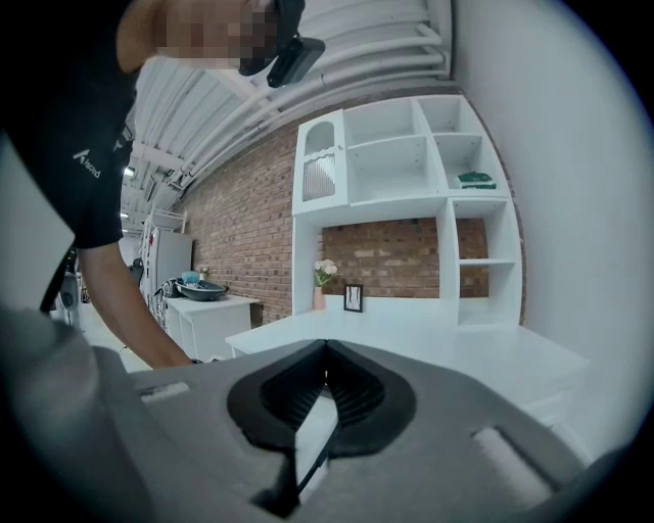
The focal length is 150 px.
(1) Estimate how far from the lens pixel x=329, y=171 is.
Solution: 0.718m
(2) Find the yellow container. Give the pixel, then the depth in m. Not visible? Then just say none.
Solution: none
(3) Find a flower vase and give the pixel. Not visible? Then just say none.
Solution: x=322, y=278
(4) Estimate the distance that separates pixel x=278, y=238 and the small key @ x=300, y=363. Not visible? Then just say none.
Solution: none
